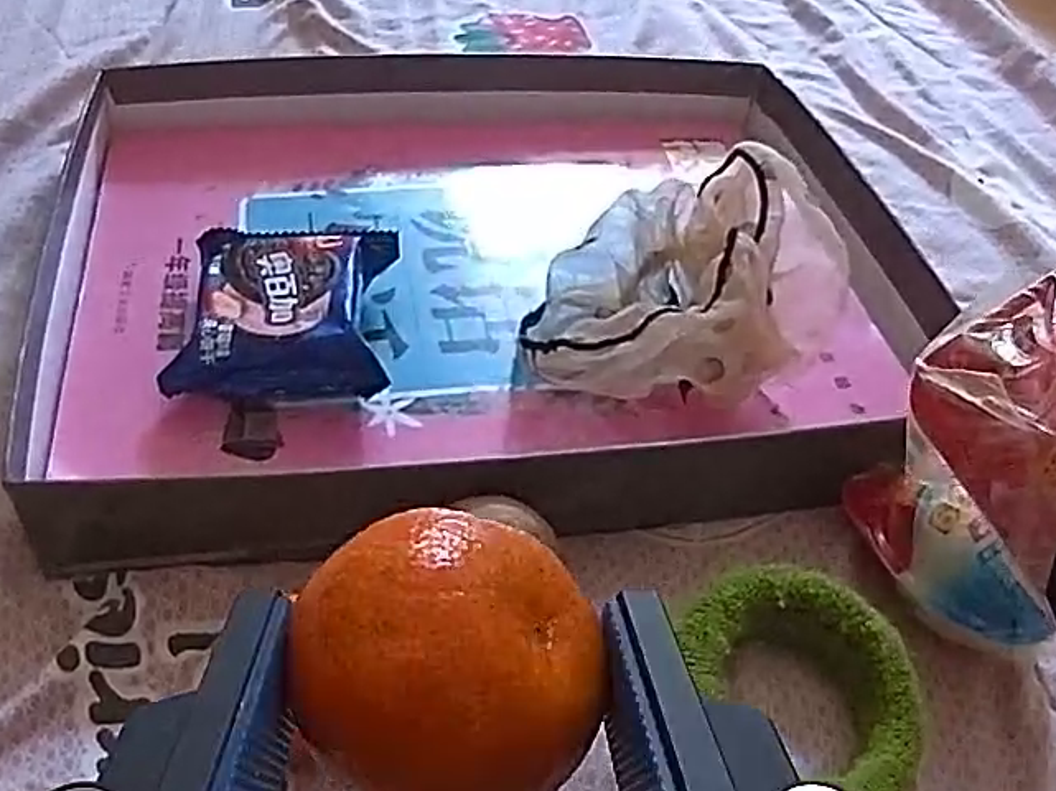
> which way should the shallow grey box at pixel 81,447 move sideways to be horizontally centered in the image? pick one please.
A: right
B: left
A
> Where the dark blue snack packet is the reference, is the shallow grey box at pixel 81,447 right or left of it in the photo?
A: left
B: right
A
> In this photo, with respect to the dark blue snack packet, does the crumpled white bag at pixel 691,282 appear left or right?
A: right
B: left
A
